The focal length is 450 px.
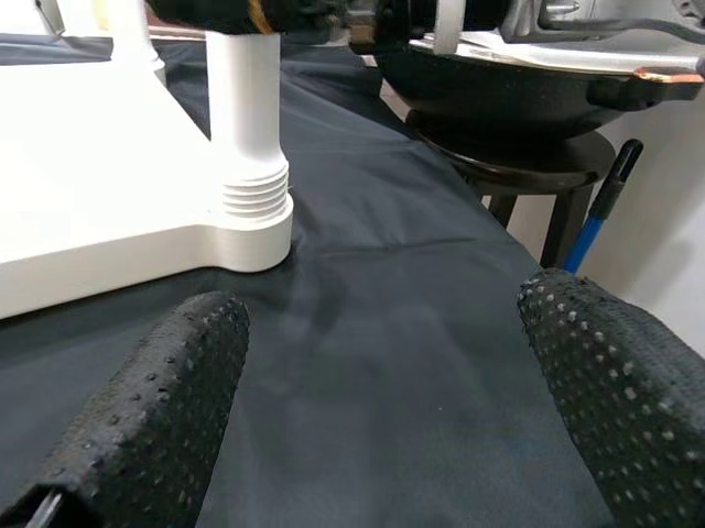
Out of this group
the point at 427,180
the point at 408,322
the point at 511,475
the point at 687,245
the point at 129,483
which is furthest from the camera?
the point at 687,245

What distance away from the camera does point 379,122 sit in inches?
20.51

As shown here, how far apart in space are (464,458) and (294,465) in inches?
3.11

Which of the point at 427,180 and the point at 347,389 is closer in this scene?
the point at 347,389

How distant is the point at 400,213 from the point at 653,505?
31.6 centimetres

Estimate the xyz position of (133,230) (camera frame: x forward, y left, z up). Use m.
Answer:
(0.259, 0.132, 0.019)

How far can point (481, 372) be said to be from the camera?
0.819 ft

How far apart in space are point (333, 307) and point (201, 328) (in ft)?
0.660

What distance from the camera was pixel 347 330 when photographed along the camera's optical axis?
26.5cm

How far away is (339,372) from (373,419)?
0.109 ft

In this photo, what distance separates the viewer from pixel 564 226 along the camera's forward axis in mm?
623

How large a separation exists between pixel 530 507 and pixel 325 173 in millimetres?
312

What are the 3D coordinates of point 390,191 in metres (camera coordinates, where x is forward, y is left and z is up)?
(0.398, -0.030, 0.064)

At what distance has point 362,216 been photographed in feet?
1.189

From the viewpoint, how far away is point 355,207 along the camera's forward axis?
0.372 metres

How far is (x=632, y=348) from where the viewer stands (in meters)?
0.069

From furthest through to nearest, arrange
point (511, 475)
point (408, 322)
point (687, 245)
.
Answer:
1. point (687, 245)
2. point (408, 322)
3. point (511, 475)

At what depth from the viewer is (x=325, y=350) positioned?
0.825 feet

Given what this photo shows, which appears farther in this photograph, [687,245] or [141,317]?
[687,245]

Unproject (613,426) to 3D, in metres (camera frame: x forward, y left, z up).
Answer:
(0.071, -0.041, -0.026)

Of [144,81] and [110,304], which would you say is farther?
[144,81]

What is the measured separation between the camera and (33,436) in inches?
7.76
